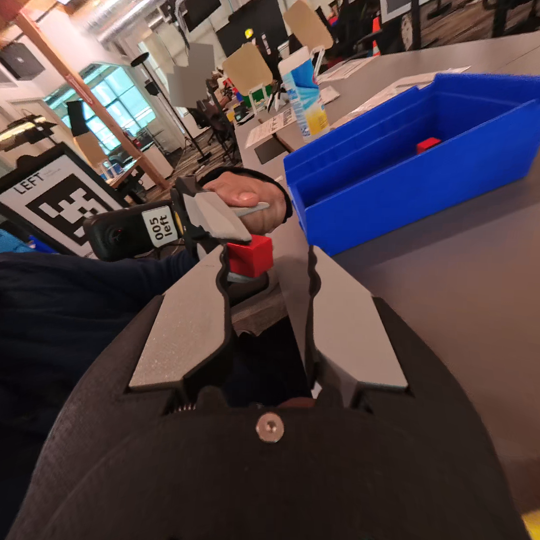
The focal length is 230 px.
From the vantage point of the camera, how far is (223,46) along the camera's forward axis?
488.5 centimetres

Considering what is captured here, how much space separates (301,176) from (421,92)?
0.23m

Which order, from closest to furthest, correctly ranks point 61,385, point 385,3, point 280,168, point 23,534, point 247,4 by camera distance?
point 23,534, point 61,385, point 280,168, point 385,3, point 247,4

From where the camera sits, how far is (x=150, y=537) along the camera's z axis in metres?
0.04

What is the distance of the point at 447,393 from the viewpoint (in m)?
0.06

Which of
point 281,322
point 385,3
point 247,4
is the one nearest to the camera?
point 281,322

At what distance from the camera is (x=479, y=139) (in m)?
0.25

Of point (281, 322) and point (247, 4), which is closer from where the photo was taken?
point (281, 322)

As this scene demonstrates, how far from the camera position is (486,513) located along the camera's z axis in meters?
0.04

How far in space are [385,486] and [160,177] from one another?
5.70m

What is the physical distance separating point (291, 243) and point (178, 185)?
0.25 meters

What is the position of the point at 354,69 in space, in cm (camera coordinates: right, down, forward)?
(40.2, -96.1, 109.7)

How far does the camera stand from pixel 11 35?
12.090 feet

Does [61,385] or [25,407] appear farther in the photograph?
[61,385]

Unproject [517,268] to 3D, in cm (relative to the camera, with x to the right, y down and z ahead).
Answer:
(24.5, -0.2, 23.0)

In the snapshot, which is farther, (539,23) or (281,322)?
(539,23)

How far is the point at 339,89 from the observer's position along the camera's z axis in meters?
0.98

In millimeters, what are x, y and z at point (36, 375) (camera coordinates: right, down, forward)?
(-240, 108, 238)

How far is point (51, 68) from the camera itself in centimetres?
416.5

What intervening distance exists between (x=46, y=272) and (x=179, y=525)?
40.9 centimetres

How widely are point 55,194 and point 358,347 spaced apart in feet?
2.85

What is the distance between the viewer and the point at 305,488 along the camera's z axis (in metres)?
0.04

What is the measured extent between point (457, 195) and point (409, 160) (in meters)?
0.10
